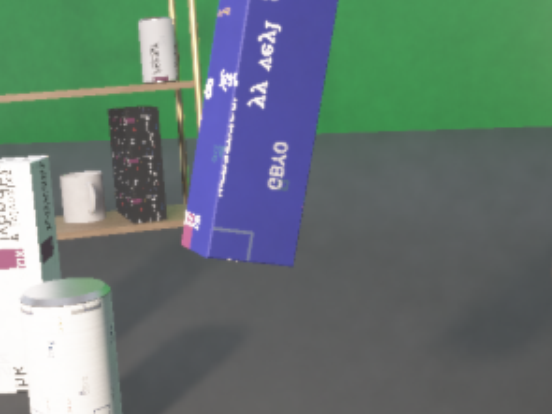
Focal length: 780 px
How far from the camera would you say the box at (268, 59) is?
14.2 inches or so.
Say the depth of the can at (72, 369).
Around 20.7 inches.
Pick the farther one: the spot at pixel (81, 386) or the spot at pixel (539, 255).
The spot at pixel (539, 255), I'd say.
